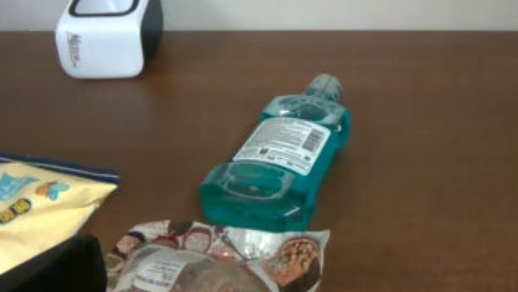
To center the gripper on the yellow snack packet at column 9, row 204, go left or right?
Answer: left
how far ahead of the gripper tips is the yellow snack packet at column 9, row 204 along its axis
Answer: 167 millimetres
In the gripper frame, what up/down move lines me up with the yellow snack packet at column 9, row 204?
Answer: 121 millimetres down
